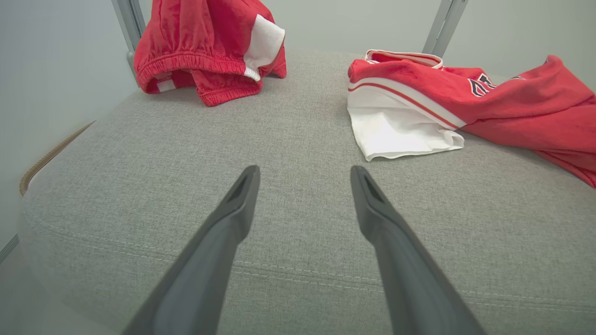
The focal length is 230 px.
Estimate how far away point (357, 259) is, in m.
0.18
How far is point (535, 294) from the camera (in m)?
0.17
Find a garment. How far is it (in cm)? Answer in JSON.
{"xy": [210, 48], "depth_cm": 25.5}
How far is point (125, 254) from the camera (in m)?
0.18
